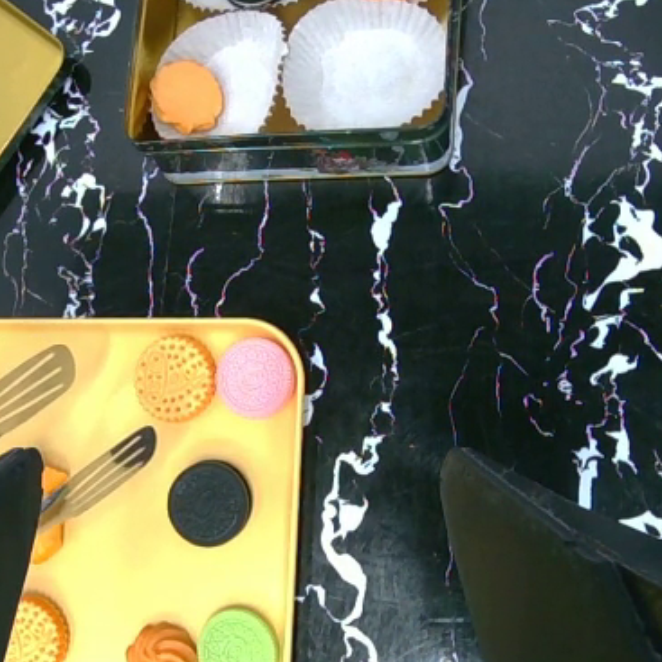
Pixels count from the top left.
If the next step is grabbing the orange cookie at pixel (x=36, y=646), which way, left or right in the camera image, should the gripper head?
left
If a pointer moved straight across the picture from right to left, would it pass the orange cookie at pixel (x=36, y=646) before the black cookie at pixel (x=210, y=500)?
no
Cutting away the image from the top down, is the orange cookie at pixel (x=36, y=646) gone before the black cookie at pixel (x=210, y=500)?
no
